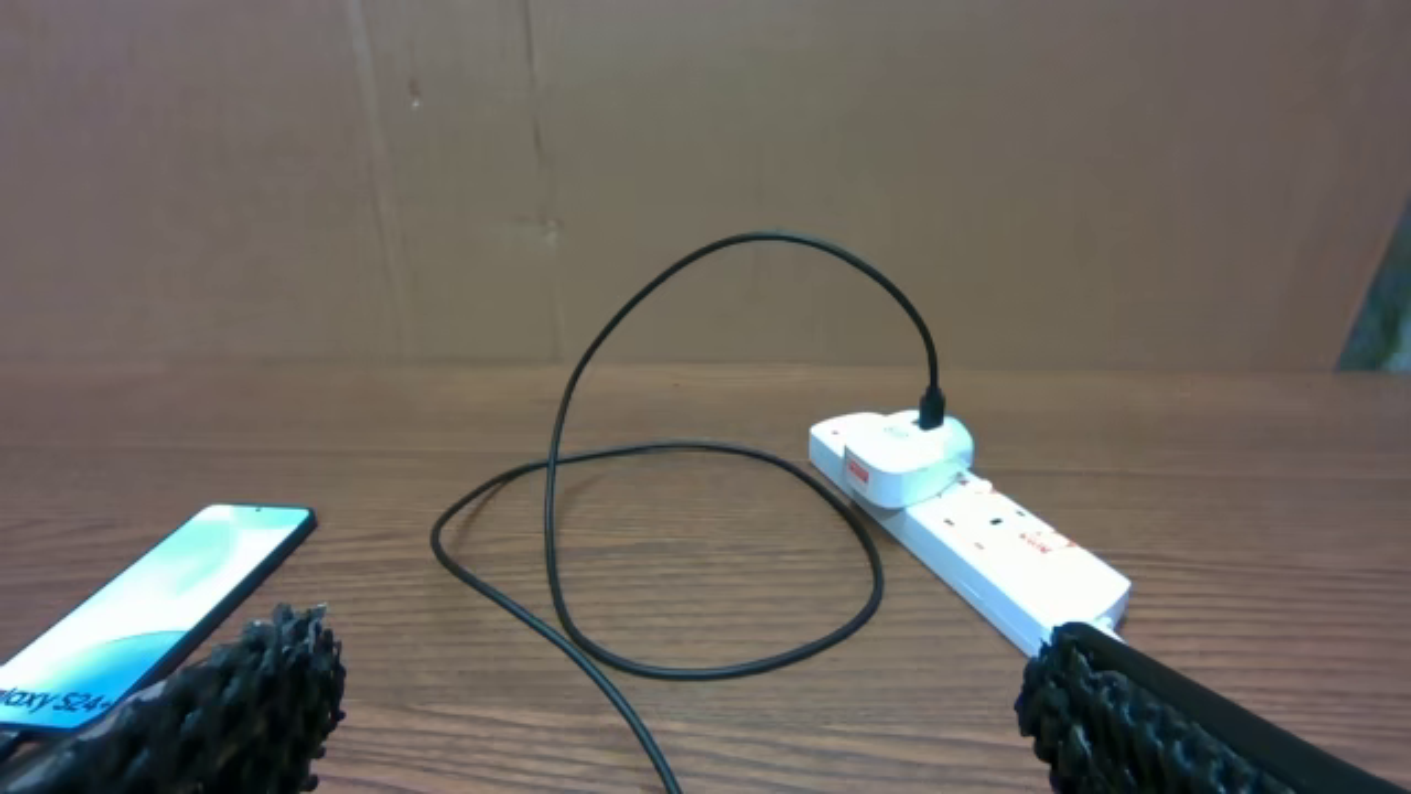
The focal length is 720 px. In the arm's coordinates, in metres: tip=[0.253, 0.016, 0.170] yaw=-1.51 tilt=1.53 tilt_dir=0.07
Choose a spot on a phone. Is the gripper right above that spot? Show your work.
Phone: at (124, 638)
Going straight down, the gripper lands: below the picture
Offset right in the picture ~ -0.281 m
Offset up in the picture ~ 0.177 m
Picture right, in the arm's axes = (cos(yaw), sin(yaw)) = (cos(-1.51), sin(-1.51)) = (0.061, -0.998)
Picture up, in the arm's axes = (-sin(yaw), cos(yaw)) = (0.998, 0.061)
Move = offset right * picture right + offset up * picture up = -0.281 * (0.061, -0.998) + 0.177 * (0.998, 0.061) = (0.160, 0.291) m
Target = tip + move = (0.253, 0.016) + (0.160, 0.291) = (0.413, 0.307) m
Length of the move = sqrt(0.160**2 + 0.291**2) = 0.332 m
Lined up (within 0.02 m)? 0.332 >= 0.02, so no
